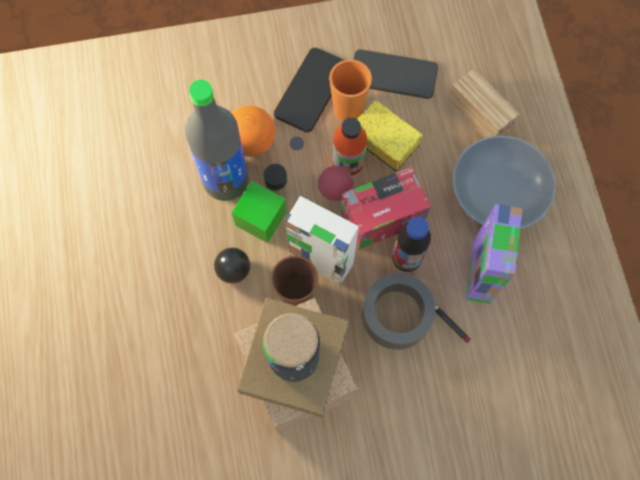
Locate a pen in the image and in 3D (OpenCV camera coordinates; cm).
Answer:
(452, 324), at (20.4, 13.0, 123.3)

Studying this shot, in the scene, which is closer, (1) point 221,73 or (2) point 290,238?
(2) point 290,238

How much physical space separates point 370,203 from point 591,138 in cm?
121.8

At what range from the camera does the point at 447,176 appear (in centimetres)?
132.1

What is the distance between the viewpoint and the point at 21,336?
1.234 metres

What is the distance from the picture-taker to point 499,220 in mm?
1115

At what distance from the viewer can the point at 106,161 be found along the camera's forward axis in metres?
1.326

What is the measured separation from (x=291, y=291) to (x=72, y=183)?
0.405 meters

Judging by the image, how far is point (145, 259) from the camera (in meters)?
1.274

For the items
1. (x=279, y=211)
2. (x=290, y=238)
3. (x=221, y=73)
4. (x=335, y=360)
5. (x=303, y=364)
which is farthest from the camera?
(x=221, y=73)

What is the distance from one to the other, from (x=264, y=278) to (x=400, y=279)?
8.48 inches

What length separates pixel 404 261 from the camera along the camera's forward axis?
1.221 metres

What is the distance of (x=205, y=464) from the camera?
1.176 m

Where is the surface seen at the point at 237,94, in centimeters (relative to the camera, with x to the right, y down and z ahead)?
(-14.1, -24.8, 136.6)

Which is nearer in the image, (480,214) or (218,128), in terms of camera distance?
(218,128)

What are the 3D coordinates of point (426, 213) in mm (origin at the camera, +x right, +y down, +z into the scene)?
(166, -41, 1247)

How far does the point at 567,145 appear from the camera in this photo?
133.9cm

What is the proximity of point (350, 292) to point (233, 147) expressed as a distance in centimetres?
29.7

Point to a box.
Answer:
[494, 254]
